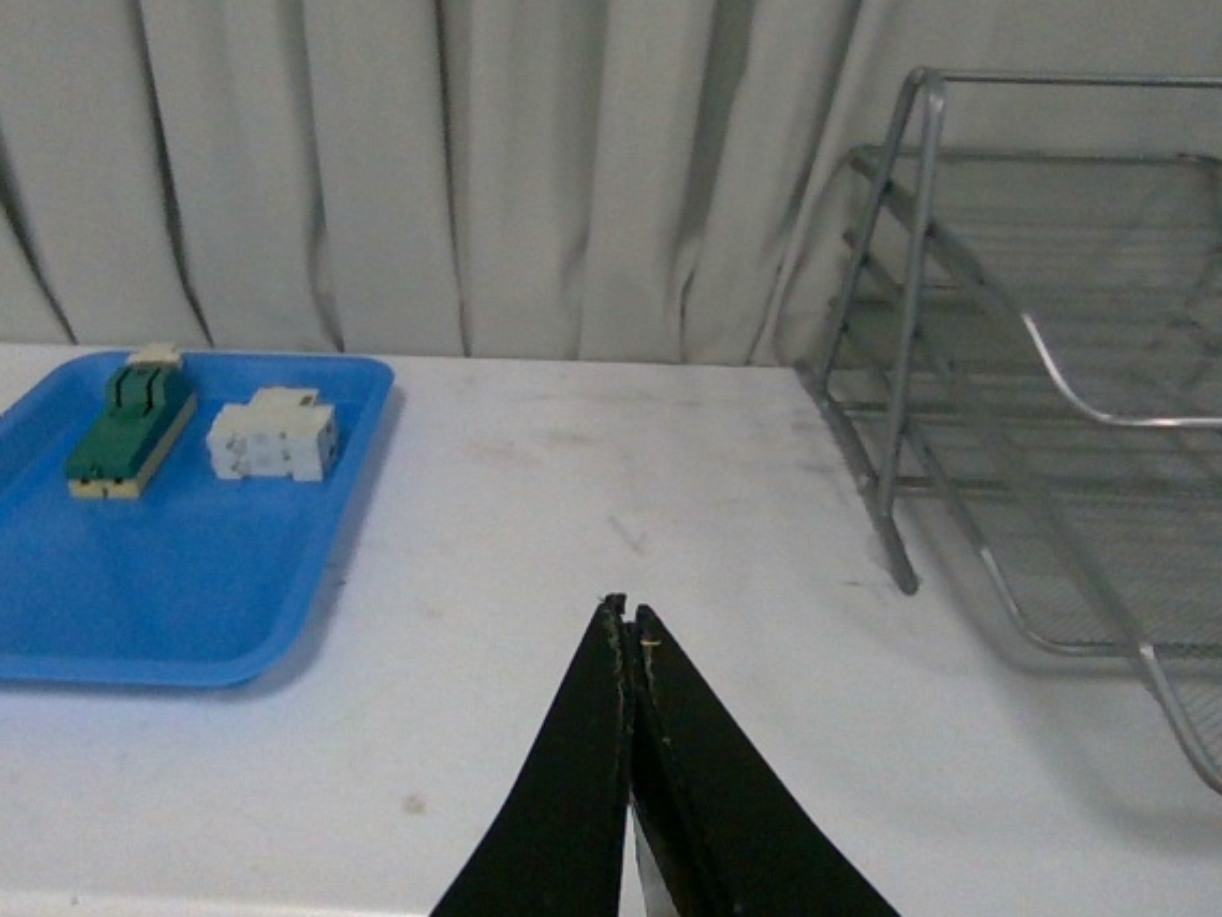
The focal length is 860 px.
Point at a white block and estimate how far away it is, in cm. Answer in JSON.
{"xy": [273, 439], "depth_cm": 55.6}
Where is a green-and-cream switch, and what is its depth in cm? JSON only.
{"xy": [134, 434], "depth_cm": 57.2}
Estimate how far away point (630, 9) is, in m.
0.552
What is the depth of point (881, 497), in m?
0.534
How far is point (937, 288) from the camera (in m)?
0.566
